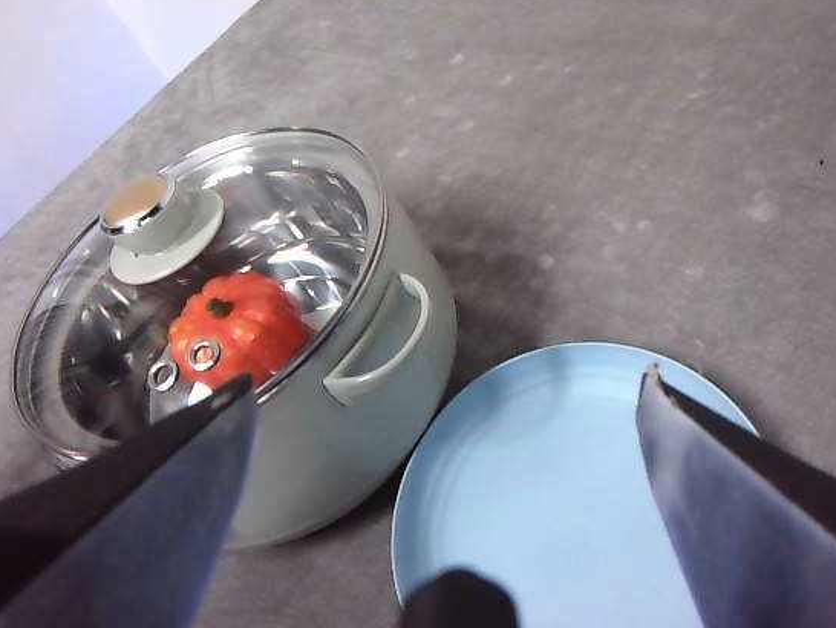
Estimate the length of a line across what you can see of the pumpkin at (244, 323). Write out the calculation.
Real span ≈ 7.5 cm
Opposite edges: (189, 379), (280, 288)
Span in pixels = √((280 − 189)² + (379 − 288)²) = 129 px
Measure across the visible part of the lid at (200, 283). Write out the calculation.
Real span ≈ 21.6 cm
Opposite edges: (19, 342), (384, 225)
Span in pixels = √((384 − 19)² + (342 − 225)²) = 383 px
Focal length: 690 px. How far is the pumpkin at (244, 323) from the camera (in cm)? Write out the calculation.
Depth = focal length × real span ÷ span in pixels = 690 × 7.5 ÷ 129 = 40.1 cm
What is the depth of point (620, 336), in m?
0.438
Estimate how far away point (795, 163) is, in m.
0.478
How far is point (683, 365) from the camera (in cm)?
41.1
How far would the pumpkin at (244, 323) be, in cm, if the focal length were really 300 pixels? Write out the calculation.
Depth = focal length × real span ÷ span in pixels = 300 × 7.5 ÷ 129 = 17.4 cm
